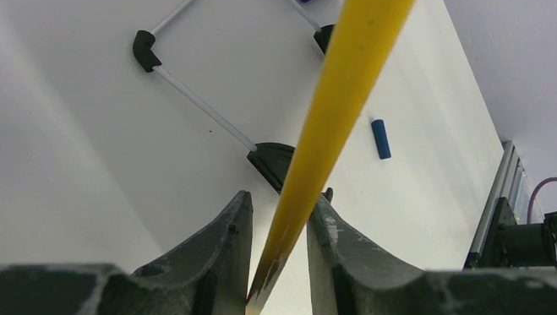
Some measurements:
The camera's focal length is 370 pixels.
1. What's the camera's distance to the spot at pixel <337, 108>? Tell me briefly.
The camera sees the spot at pixel <337, 108> at a depth of 61 mm.
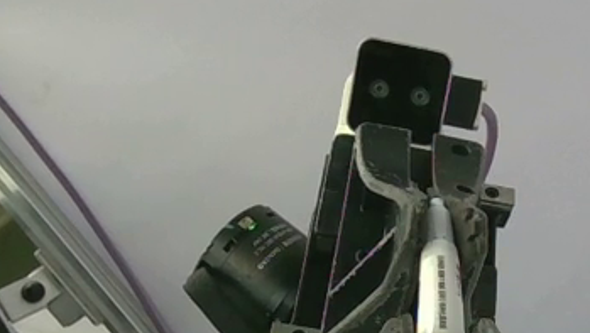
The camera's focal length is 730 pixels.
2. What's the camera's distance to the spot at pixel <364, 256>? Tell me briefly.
The camera sees the spot at pixel <364, 256> at a depth of 260 mm.
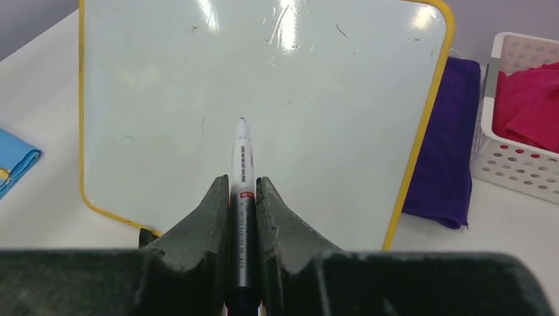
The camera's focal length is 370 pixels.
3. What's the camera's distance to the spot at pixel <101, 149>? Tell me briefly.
The camera sees the spot at pixel <101, 149> at a depth of 396 mm.
